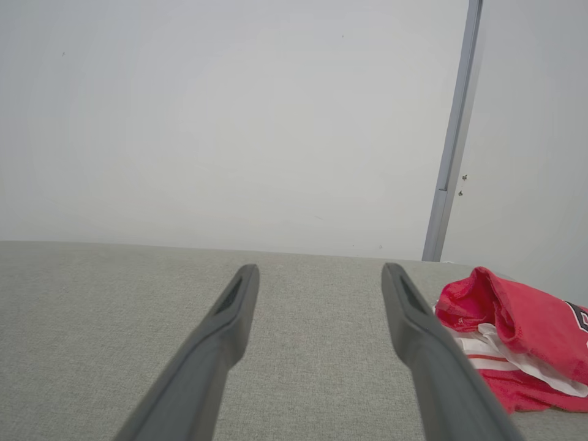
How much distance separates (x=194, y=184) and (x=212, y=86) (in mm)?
205

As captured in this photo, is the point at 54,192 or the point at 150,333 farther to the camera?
the point at 54,192

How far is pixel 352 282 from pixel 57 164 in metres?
0.71

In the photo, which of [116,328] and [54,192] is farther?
[54,192]

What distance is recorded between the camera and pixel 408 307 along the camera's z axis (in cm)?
8.4

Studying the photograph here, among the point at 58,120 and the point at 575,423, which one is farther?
the point at 58,120

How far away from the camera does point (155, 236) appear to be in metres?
0.74

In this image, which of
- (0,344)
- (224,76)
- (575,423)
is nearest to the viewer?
(575,423)

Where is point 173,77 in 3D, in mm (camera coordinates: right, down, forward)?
(-238, -284, 638)

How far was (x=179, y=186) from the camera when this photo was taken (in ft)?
2.31

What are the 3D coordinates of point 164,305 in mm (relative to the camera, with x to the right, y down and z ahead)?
(-153, 102, 362)

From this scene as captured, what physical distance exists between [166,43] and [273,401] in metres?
0.66

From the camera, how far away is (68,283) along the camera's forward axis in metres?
0.41

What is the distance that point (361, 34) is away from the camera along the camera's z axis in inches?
23.18

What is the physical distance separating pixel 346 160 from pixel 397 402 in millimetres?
505

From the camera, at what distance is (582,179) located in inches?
27.03

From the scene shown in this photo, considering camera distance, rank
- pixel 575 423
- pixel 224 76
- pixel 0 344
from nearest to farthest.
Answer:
pixel 575 423
pixel 0 344
pixel 224 76

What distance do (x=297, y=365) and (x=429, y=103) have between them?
572 mm

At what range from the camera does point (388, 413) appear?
23.4 cm

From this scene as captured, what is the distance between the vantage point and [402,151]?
644mm

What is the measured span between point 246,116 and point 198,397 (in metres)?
0.64

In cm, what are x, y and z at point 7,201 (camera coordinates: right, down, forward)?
(-68.5, -4.4, 75.1)

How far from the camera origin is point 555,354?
22.7 centimetres
